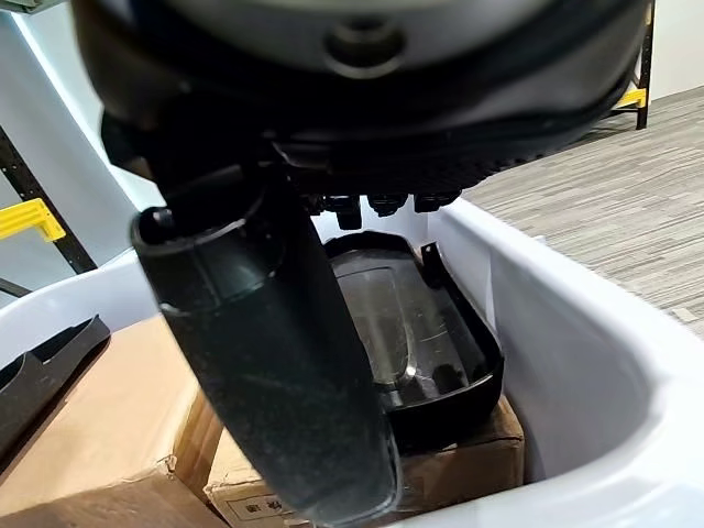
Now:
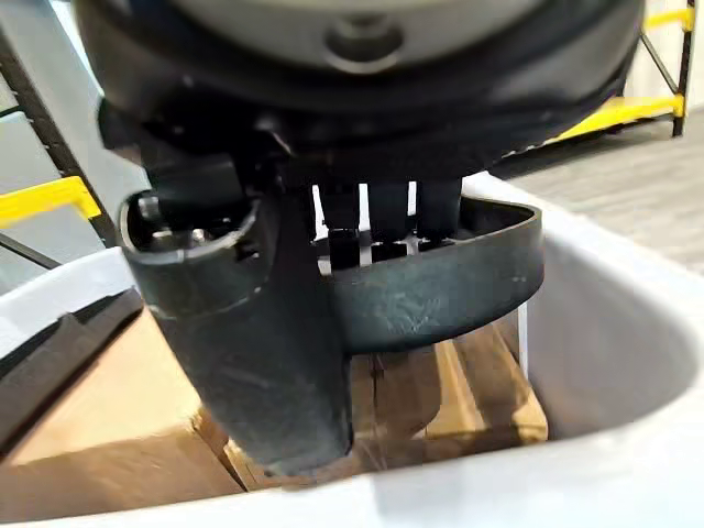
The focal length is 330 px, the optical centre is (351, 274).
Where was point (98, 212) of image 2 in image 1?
[63, 234]
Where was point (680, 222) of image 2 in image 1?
[647, 212]
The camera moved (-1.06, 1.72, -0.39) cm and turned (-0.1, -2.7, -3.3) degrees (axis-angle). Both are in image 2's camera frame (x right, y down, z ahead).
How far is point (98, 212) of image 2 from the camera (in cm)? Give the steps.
Match in image 1: (63, 234)
Lens distortion: small
Without the rotation = (63, 234) rotated by (0.1, 2.7, 3.3) degrees = (92, 220)
Parallax in y = 220 − 212 = 8 px, too small to triangulate
Depth ≈ 80.0 cm
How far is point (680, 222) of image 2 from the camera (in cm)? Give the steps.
Match in image 1: (647, 212)
Lens distortion: small
Without the rotation = (647, 212) rotated by (0.1, 2.7, 3.3) degrees = (680, 227)
Parallax in y = 227 − 222 = 5 px, too small to triangulate
Depth ≈ 97.7 cm
